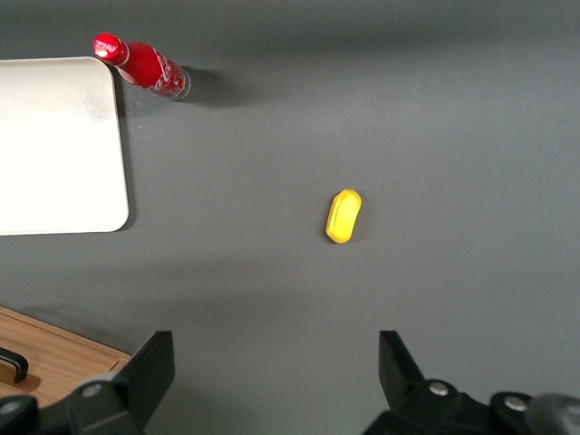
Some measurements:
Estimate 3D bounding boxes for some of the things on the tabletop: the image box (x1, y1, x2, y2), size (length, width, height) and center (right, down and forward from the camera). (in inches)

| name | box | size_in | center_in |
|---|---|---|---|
| red soda bottle | [93, 33, 190, 101] | [1.9, 1.8, 7.2] | [-6.7, -7.2, 17.4] |
| yellow plastic object | [326, 189, 362, 244] | [3.1, 1.6, 1.8] | [3.1, -0.1, 21.2] |

